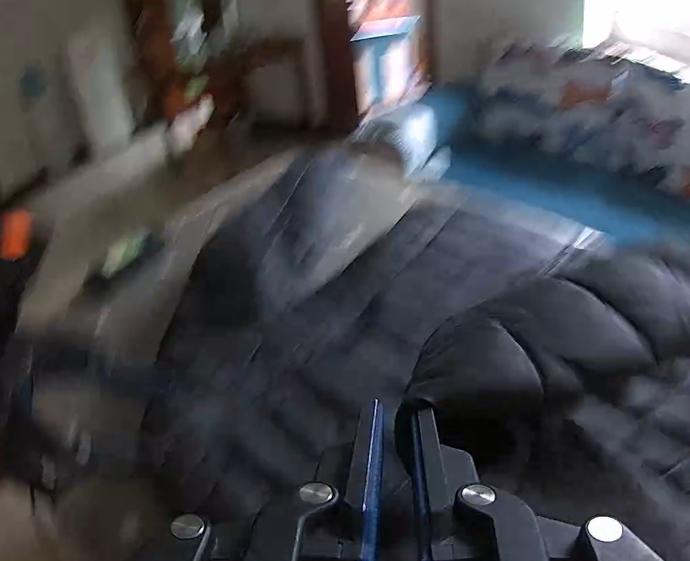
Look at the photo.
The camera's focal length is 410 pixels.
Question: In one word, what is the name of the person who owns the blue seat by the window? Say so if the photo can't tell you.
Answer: Unknown

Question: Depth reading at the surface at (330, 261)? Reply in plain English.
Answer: I'd say 43 centimetres.

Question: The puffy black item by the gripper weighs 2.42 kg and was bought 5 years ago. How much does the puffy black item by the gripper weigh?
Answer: It weighs 2.42 kg

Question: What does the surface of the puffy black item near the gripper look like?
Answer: It has padded, quilted-looking sections separated by seams.

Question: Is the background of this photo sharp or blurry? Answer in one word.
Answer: Blurry

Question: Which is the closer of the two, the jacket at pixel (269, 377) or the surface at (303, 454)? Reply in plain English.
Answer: That's the surface at (303, 454).

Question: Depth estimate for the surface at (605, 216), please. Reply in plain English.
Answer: It's about 112 centimetres away.

